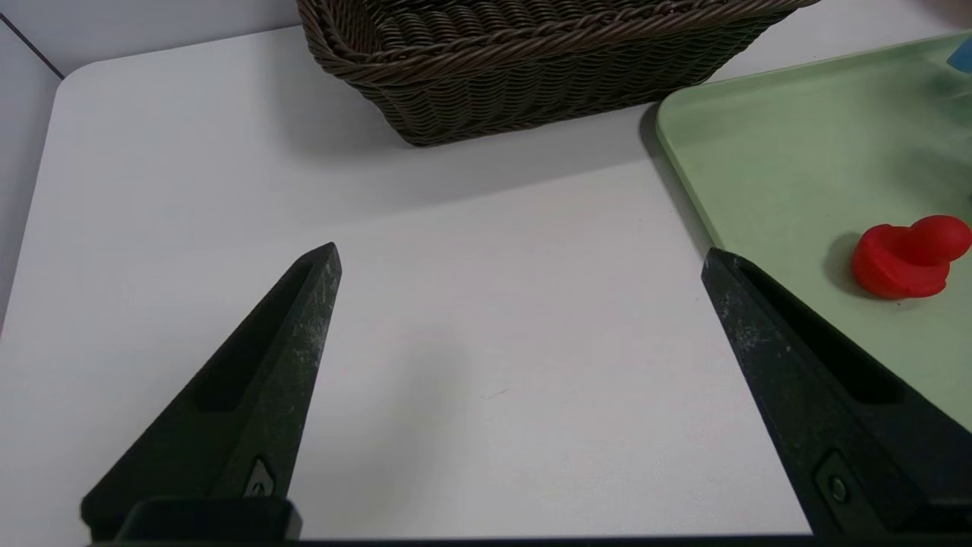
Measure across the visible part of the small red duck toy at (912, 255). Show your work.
Real size ≈ 3.8 cm
Endpoints: (908, 227), (920, 297)
Size in pixels = √((920 - 908)² + (297 - 227)²) = 71 px
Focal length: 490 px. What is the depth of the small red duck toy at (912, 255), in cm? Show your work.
Depth = focal length × real size / size in pixels = 490 × 3.8 / 71 = 26.2 cm
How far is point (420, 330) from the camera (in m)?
0.280
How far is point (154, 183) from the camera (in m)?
0.336
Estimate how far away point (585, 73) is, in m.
0.296
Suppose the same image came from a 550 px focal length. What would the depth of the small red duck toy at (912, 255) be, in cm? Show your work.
Depth = focal length × real size / size in pixels = 550 × 3.8 / 71 = 29.4 cm
